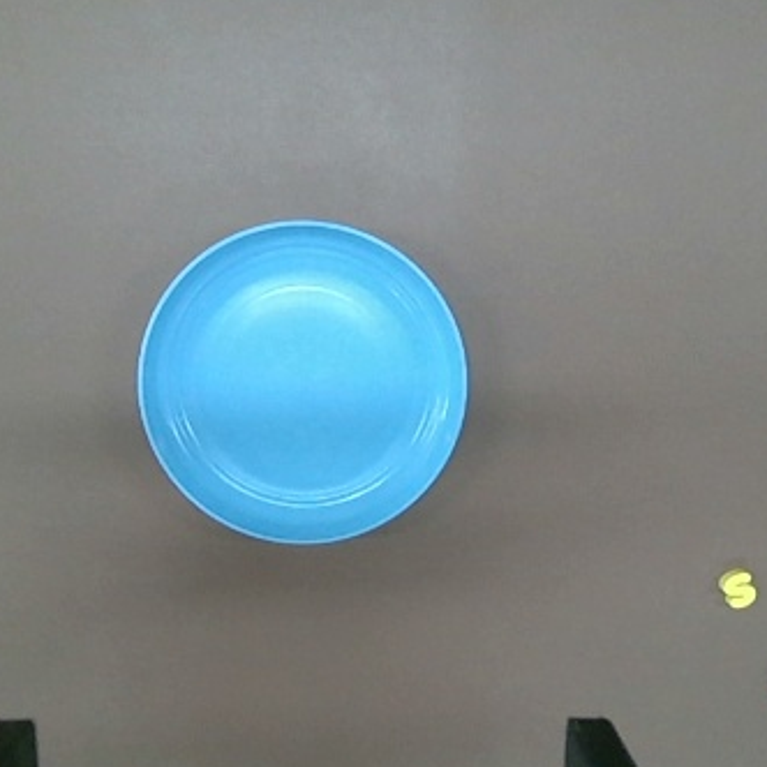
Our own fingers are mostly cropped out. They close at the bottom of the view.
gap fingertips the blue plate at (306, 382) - 40.4 cm
